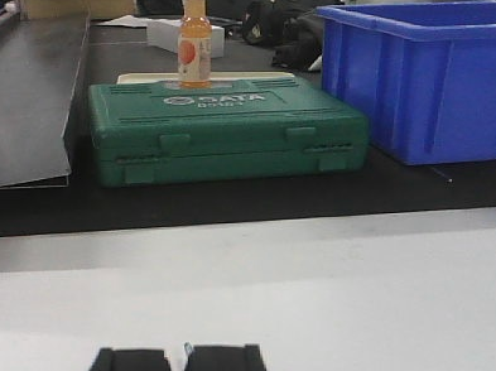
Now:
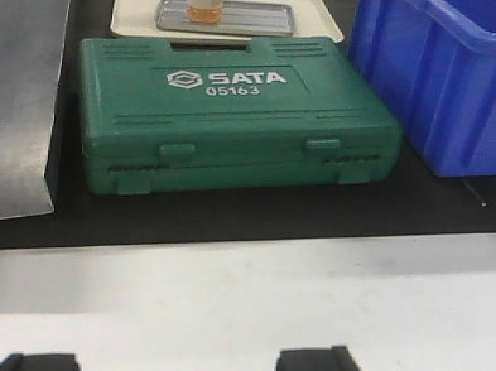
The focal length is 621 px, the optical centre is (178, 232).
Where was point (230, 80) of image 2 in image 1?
[217, 99]
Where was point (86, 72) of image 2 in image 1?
[94, 100]
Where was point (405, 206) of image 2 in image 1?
[381, 188]
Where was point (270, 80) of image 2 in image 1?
[252, 98]
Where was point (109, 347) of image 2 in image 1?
[122, 287]
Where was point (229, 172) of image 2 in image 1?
[221, 161]
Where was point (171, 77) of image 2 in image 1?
[167, 100]
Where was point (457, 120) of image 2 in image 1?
[414, 109]
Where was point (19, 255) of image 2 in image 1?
[39, 237]
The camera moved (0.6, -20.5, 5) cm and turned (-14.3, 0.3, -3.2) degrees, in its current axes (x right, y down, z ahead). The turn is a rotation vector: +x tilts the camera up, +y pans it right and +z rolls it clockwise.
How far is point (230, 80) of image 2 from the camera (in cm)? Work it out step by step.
Match in image 1: (217, 99)
Lens distortion: small
With the camera's turn undone = (217, 99) rotated by (14.3, -0.3, 3.2) degrees = (230, -73)
Disparity in y = -73 - 80 = -153 px
Pixels from centre = -73 - 232 = -305 px
Depth = (focal length * move down - pixels from centre * move ahead) / disparity = (621 * (-20.5) - (-305) * 5) / (-153) = (-12730.5 - (-1525)) / (-153) = -11205.5 / (-153) = 73.2 cm
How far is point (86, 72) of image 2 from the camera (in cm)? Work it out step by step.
Match in image 1: (94, 100)
Lens distortion: small
With the camera's turn undone = (94, 100) rotated by (14.3, -0.3, 3.2) degrees = (96, -80)
Disparity in y = -80 - 72 = -152 px
Pixels from centre = -80 - 232 = -312 px
Depth = (focal length * move down - pixels from centre * move ahead) / disparity = (621 * (-20.5) - (-312) * 5) / (-152) = (-12730.5 - (-1560)) / (-152) = -11170.5 / (-152) = 73.5 cm
